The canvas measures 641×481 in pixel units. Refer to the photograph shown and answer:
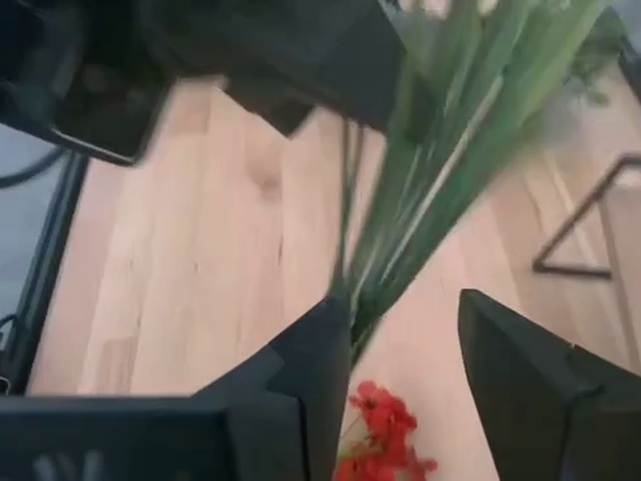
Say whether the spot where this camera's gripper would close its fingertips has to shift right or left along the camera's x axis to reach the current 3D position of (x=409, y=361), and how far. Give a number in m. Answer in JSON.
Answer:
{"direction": "right", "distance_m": 0.063}

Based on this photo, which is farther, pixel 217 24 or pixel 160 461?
pixel 217 24

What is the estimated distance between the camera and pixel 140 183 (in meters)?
0.525

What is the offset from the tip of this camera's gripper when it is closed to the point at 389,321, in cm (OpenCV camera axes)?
(4.8, 6.1, 31.2)

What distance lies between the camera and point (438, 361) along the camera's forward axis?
0.396 m

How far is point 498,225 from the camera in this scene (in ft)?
1.518

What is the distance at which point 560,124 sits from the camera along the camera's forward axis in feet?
1.724

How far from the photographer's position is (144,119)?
0.166 metres

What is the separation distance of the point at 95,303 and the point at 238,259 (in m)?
0.146

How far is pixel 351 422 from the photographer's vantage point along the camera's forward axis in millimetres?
374

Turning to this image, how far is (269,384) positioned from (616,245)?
307 mm

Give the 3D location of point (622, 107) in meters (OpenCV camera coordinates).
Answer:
(0.400, -0.176, 0.534)

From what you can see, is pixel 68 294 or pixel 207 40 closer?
pixel 207 40

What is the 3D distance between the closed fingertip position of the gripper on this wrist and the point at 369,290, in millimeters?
13

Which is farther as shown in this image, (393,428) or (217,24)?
(393,428)

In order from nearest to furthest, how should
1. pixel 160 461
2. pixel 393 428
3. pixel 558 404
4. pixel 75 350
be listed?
pixel 160 461 → pixel 558 404 → pixel 393 428 → pixel 75 350

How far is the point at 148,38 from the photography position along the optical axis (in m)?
0.142

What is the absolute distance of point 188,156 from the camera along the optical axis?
0.539 meters

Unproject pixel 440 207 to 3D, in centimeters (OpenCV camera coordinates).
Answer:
(3.2, -0.9, 11.4)

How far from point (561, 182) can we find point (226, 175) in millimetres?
395

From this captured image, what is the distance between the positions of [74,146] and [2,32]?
0.035m

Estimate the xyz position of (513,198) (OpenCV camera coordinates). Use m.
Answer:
(0.222, -0.048, 0.478)

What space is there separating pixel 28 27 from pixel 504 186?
0.464m

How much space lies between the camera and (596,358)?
0.066m

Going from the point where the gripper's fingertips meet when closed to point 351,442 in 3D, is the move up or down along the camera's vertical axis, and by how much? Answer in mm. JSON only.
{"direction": "down", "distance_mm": 150}

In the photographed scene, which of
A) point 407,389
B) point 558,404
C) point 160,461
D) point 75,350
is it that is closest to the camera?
point 160,461

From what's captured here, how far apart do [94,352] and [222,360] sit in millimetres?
123
